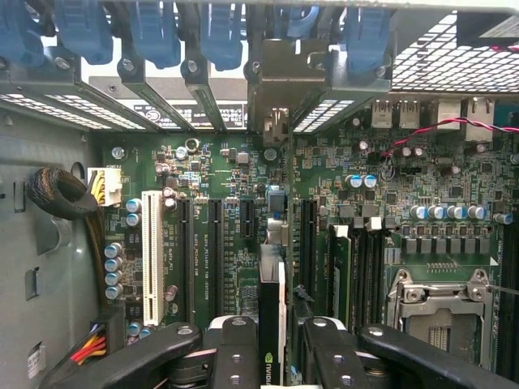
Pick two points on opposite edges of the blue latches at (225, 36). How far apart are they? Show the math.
True size: about 1.1 cm
Edges: (200, 37), (240, 36)
Size in the image = sqrt((240 - 200)^2 + (37 - 36)^2) = 40 px
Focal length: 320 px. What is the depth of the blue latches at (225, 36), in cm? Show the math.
Depth = focal length * true size / size in the image = 320 * 1.1 / 40 = 8.8 cm
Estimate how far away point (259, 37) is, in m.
0.098
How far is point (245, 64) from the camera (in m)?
0.101
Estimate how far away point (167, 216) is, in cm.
21.0
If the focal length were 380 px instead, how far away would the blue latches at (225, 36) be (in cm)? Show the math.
Depth = focal length * true size / size in the image = 380 * 1.1 / 40 = 10.5 cm
